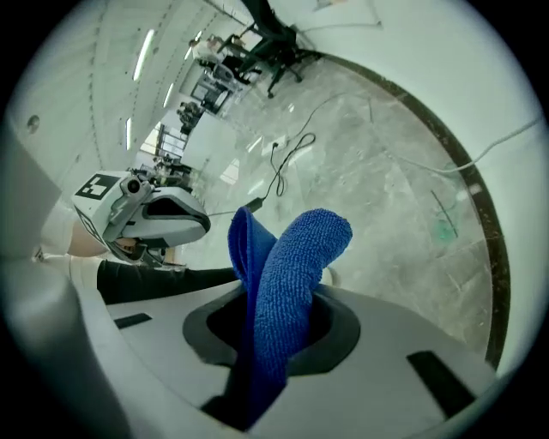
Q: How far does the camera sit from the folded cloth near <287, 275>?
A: around 7 cm
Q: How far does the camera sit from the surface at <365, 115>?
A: around 45 cm
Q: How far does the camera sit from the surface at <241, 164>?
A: around 124 cm
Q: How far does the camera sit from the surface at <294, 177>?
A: around 70 cm
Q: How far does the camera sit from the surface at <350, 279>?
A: around 40 cm
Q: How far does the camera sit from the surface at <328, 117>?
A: around 61 cm
